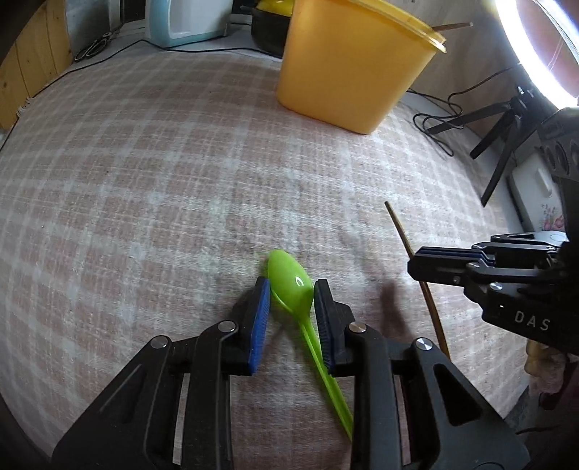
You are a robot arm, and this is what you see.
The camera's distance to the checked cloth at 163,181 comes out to 14.0 cm.
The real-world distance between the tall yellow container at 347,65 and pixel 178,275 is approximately 20.2 cm.
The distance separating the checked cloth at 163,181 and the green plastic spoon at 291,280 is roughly 11.3 cm.
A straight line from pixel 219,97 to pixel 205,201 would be 12.8 cm long.
